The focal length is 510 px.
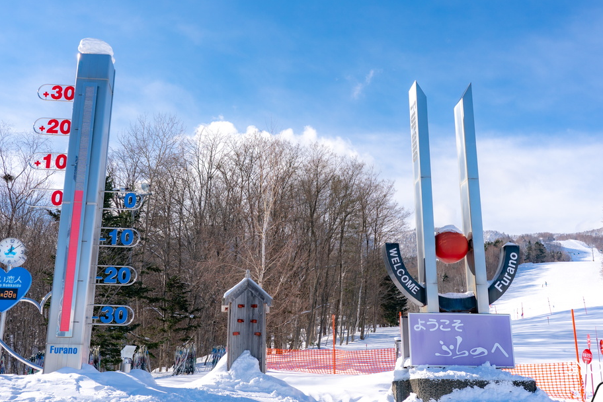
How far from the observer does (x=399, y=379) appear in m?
9.74

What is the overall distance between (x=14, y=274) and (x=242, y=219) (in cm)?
1636

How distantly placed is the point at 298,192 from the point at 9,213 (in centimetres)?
1454

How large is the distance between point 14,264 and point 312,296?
20.0 m

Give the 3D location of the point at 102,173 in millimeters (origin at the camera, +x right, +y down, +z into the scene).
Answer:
(-3863, -529, 9627)

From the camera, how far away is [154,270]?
18332mm

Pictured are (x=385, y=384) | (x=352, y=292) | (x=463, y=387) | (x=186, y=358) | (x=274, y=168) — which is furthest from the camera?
(x=352, y=292)

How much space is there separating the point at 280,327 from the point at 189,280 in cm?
512

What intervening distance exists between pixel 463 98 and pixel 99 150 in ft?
25.0

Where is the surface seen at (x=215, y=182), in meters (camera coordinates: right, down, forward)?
(-4.71, -1.03, 27.65)

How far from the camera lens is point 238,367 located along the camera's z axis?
36.3 feet

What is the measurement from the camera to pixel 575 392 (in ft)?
38.6

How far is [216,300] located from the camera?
24849mm

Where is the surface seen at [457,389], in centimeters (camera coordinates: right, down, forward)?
(269, 328, 911)

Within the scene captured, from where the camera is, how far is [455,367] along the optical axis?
957cm

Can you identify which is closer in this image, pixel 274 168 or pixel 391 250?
pixel 391 250

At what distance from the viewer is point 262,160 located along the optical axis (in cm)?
2286

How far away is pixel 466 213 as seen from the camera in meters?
10.8

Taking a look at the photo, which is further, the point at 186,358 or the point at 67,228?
the point at 186,358

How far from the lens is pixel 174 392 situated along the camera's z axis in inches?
324

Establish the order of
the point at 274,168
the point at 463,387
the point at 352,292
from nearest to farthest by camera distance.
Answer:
the point at 463,387
the point at 274,168
the point at 352,292

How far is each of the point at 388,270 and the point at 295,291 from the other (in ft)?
37.6

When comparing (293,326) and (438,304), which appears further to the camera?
(293,326)
